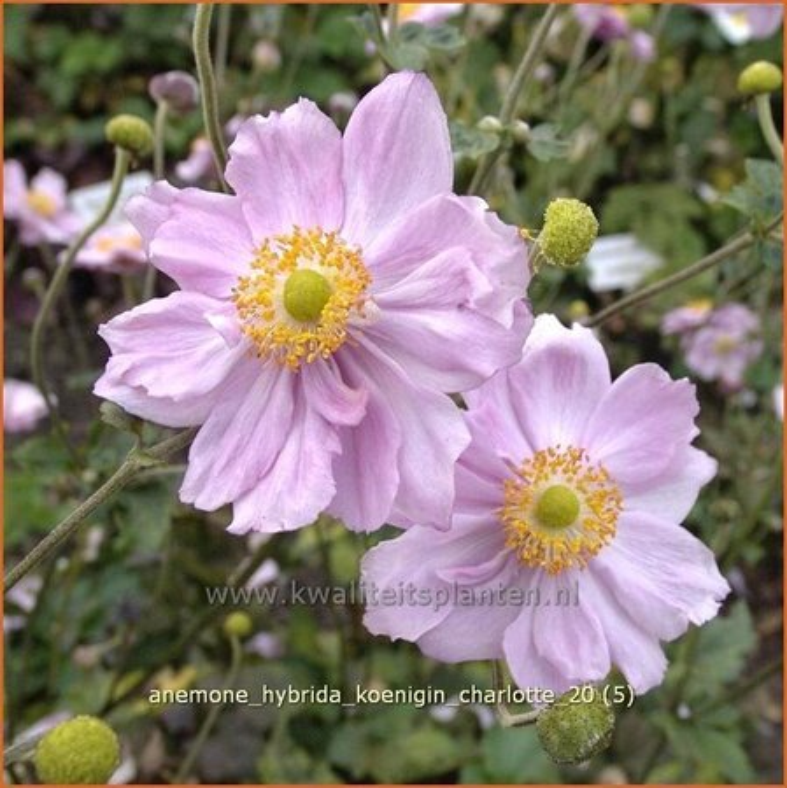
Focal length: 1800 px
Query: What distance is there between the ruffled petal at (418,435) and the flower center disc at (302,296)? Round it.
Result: 0.03 metres.
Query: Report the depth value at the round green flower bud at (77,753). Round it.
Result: 0.29 metres.
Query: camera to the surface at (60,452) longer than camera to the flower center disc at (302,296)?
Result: Yes.
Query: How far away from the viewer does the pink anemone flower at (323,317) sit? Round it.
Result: 0.28 metres.
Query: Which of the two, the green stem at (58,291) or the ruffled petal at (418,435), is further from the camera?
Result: The green stem.
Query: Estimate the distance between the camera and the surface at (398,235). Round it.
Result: 0.28 metres.
